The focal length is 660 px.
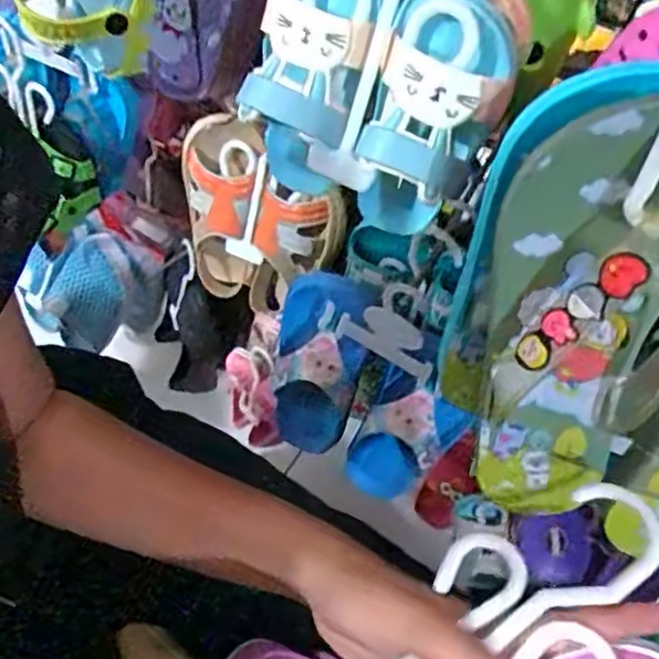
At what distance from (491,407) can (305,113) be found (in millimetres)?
178

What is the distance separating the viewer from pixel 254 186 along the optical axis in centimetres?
59.9

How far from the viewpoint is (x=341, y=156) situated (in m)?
0.361

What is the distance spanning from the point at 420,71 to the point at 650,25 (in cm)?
11.1

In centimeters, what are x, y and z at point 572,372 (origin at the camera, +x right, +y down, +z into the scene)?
(11.4, 2.0, 31.1)

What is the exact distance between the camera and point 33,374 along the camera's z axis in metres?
0.364

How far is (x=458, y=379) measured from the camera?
0.372 m

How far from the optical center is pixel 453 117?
0.328m

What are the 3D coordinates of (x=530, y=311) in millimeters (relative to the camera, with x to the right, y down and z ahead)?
(89, -8, 294)

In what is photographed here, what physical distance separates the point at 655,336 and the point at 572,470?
81 millimetres

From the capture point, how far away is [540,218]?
0.912 ft

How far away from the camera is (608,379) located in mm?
308

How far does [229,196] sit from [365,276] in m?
0.158

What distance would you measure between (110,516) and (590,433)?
9.92 inches

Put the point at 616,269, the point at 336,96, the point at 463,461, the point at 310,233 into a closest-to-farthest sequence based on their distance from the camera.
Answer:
the point at 616,269 → the point at 336,96 → the point at 310,233 → the point at 463,461

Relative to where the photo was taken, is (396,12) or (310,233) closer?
(396,12)

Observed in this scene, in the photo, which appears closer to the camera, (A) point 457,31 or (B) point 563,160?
(B) point 563,160

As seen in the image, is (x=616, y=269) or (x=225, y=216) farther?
(x=225, y=216)

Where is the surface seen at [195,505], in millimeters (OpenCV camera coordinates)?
(-69, 91, 342)

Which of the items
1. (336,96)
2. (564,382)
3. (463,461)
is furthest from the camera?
(463,461)

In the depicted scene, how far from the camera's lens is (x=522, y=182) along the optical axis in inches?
10.57

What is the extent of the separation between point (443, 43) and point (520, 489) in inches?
8.92

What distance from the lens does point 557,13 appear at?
363 mm
